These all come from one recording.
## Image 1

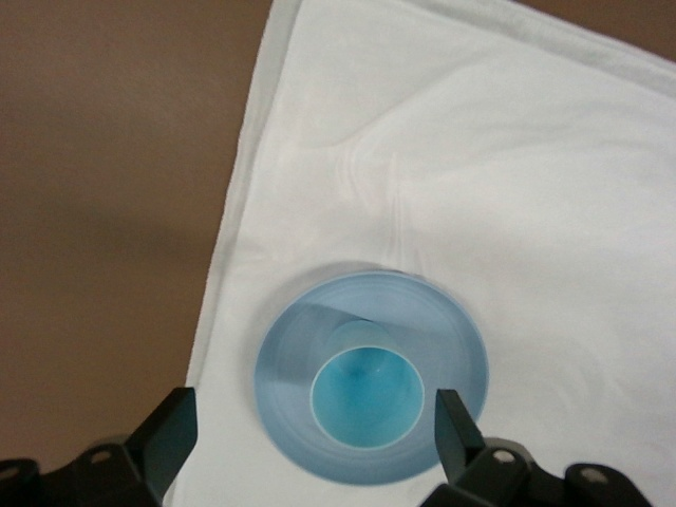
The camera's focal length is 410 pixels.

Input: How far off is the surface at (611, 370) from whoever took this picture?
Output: 0.374 meters
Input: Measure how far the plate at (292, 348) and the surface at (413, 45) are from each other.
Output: 0.259 meters
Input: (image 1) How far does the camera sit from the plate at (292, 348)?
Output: 0.349 meters
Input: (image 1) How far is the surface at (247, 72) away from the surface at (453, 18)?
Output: 0.160 meters
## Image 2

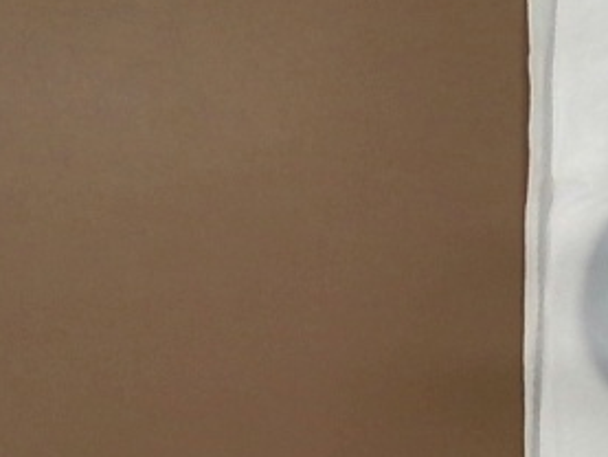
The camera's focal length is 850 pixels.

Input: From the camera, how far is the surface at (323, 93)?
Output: 0.616 meters
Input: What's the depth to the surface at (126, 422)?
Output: 0.640 meters
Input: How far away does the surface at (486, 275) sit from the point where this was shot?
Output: 0.614 meters
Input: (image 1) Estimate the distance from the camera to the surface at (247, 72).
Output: 0.307 meters
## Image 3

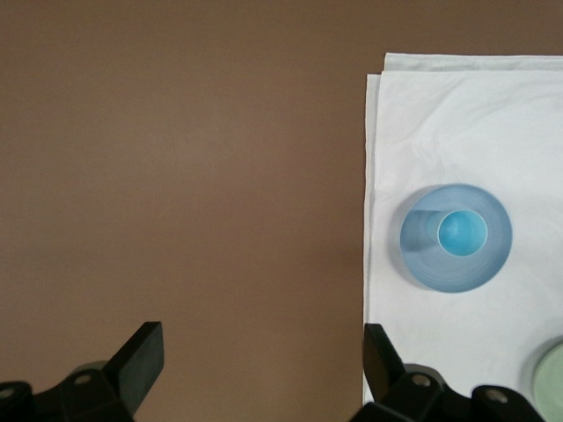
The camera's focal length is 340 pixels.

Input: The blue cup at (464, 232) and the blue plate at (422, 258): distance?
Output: 0.084 meters
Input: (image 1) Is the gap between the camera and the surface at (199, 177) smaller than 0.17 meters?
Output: No
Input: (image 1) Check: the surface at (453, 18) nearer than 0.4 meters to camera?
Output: Yes
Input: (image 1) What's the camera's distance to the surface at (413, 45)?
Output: 0.308 meters
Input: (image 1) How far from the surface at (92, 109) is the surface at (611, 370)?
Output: 0.492 meters
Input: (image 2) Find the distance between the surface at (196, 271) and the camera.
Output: 0.630 meters
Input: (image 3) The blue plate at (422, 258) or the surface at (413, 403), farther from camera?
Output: The blue plate at (422, 258)
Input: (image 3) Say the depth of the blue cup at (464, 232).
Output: 0.587 meters
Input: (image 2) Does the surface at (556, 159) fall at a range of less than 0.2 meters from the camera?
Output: No
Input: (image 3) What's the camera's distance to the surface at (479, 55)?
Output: 0.583 meters
